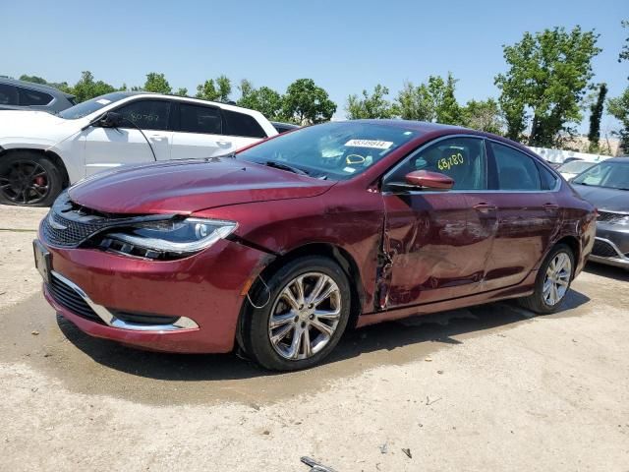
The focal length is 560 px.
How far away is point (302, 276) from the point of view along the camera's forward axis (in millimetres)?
3244

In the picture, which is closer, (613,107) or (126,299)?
(126,299)

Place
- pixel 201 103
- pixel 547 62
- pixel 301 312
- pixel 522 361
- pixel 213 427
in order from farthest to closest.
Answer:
pixel 547 62
pixel 201 103
pixel 522 361
pixel 301 312
pixel 213 427

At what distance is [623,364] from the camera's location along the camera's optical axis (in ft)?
14.4

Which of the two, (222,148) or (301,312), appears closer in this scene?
(301,312)

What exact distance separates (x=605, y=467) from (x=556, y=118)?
160ft

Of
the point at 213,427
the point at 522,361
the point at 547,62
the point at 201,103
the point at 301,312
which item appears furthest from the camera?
the point at 547,62

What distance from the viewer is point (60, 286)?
10.3ft

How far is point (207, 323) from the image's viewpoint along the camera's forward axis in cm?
299

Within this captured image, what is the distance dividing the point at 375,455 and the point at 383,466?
0.26ft

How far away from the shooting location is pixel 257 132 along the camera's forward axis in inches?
348

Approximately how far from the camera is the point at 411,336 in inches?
169

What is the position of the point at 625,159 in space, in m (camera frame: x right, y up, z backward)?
(4.92, 1.20, -8.81)

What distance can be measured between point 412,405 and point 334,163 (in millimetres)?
1684

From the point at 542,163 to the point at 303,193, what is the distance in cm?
301

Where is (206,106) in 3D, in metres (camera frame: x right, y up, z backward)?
(-1.63, 1.96, -8.45)

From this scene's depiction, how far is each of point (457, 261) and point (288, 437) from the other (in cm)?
202

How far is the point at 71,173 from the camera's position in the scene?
7.35 meters

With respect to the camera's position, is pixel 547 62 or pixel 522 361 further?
pixel 547 62

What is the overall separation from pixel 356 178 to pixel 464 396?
4.97 feet

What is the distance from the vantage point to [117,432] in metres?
2.59

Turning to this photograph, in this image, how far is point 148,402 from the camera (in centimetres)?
287

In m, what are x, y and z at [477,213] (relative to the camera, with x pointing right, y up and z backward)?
(1.24, 0.17, -4.24)
